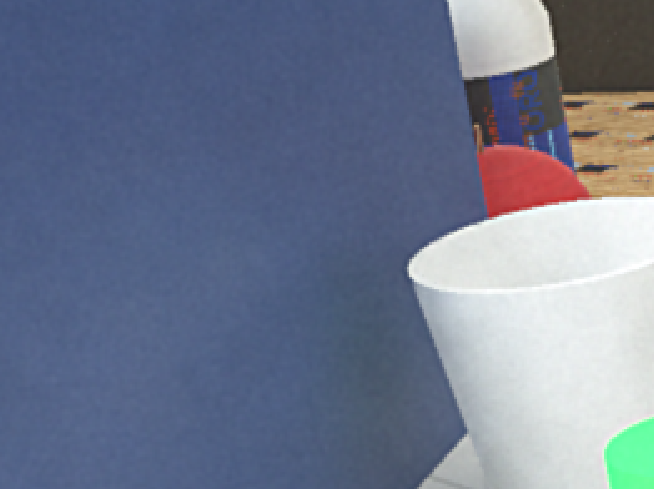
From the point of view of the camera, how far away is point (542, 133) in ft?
3.032

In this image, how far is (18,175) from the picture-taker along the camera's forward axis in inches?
21.98

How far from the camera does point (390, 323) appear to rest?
0.748 meters

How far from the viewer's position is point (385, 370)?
0.742 metres
